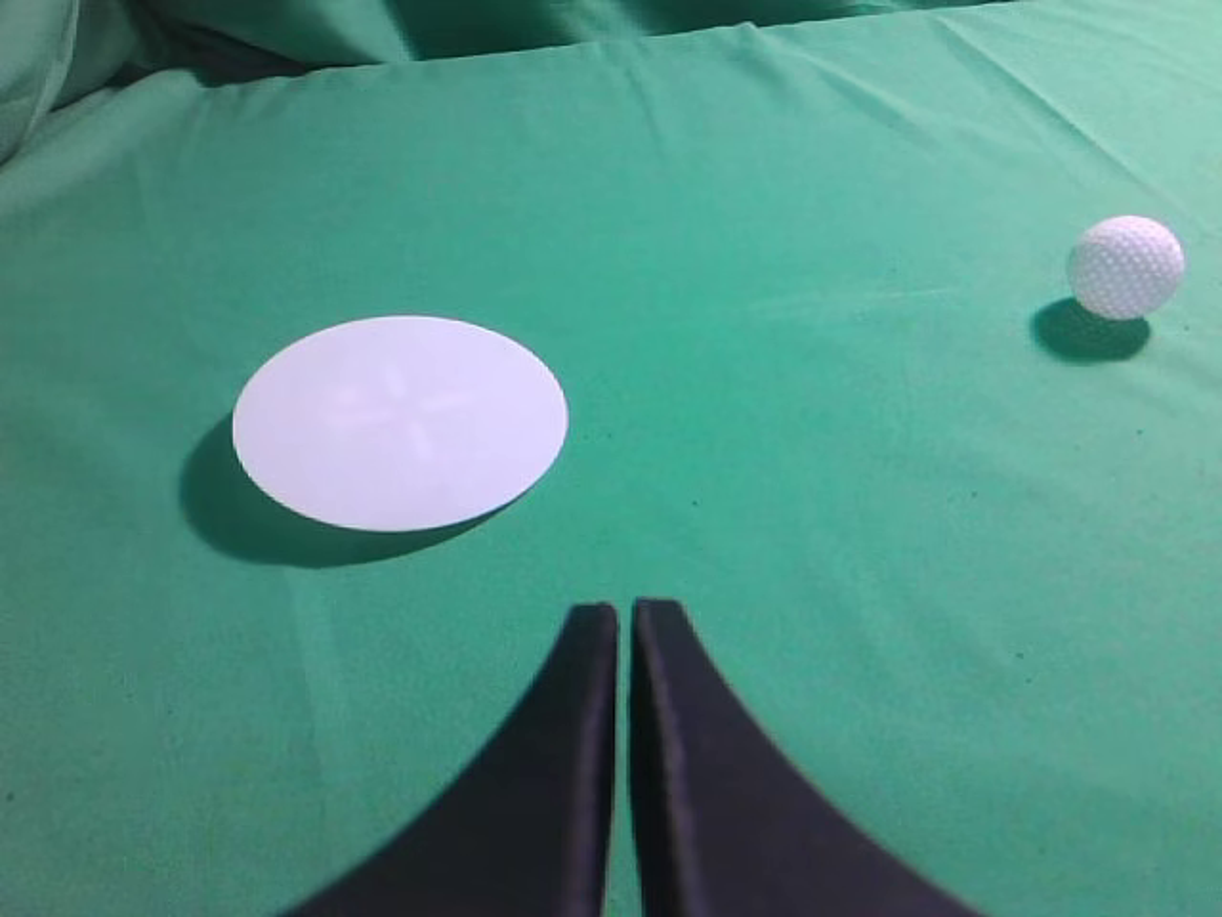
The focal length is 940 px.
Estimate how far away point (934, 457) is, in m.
0.325
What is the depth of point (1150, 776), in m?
0.234
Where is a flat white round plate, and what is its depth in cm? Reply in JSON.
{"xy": [398, 423], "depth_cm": 34.2}
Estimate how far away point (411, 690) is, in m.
0.263
